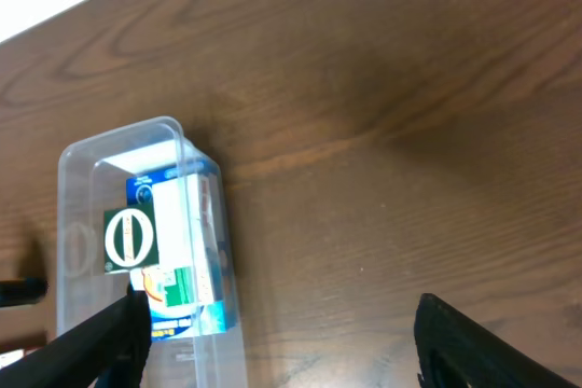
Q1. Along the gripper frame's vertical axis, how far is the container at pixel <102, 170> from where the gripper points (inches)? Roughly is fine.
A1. You'd move 2 in down.

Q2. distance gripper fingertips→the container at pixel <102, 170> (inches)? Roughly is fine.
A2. About 13 in straight-line.

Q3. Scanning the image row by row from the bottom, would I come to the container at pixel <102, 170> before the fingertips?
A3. No.

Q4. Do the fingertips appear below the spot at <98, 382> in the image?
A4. No.

